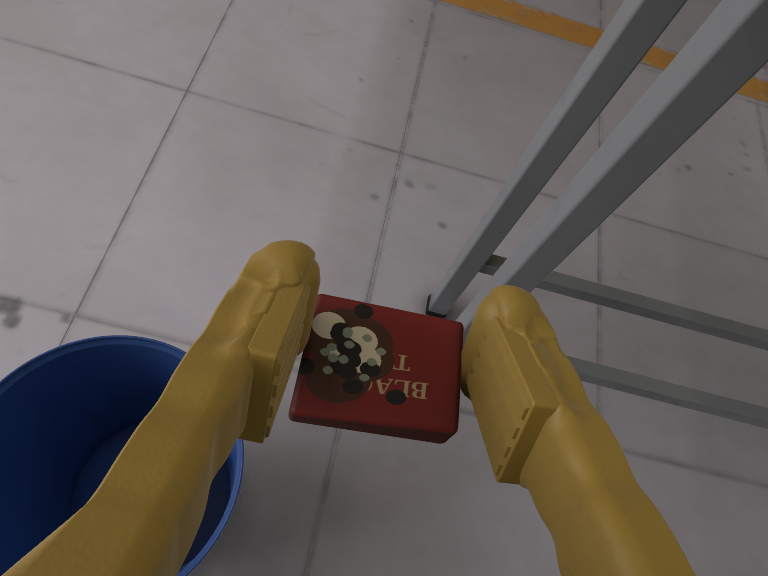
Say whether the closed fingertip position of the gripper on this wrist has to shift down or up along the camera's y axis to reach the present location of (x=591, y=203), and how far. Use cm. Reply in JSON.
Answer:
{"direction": "up", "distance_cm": 7.0}

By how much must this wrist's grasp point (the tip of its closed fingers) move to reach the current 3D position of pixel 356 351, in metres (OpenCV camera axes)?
(-0.009, 0.008, -0.001)

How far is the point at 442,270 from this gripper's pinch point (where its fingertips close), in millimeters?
817

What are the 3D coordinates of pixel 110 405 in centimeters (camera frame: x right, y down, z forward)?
(-32.6, 14.0, 65.5)

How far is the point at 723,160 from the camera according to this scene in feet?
3.972

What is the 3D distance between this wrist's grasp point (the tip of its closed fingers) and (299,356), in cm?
71.4

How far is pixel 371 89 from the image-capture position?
1.094 meters

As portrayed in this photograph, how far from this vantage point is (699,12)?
1441 mm

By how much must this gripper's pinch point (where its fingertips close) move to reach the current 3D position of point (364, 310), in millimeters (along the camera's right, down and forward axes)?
(-7, -2, 6)

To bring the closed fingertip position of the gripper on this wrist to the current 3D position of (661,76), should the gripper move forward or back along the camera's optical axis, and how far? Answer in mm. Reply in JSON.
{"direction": "forward", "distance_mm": 198}

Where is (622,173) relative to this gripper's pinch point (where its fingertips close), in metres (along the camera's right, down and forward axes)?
(0.161, -0.086, 0.239)

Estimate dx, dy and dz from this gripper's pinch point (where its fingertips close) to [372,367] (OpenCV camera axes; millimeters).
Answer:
(-5, 12, -3)

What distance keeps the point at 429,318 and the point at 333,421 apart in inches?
1.42

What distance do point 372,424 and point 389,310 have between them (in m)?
0.030

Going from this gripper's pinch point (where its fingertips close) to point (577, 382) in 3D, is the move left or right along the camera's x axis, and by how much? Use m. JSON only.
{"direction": "right", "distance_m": 0.038}

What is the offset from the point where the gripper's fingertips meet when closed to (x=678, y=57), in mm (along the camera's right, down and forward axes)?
(169, -141, 184)

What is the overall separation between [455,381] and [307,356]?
0.119 feet

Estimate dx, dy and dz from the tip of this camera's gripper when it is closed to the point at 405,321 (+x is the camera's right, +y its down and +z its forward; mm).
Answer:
(4, 1, 5)

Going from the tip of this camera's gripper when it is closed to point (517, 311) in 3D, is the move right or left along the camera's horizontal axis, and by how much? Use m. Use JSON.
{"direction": "right", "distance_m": 0.028}

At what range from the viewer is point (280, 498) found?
74.1cm
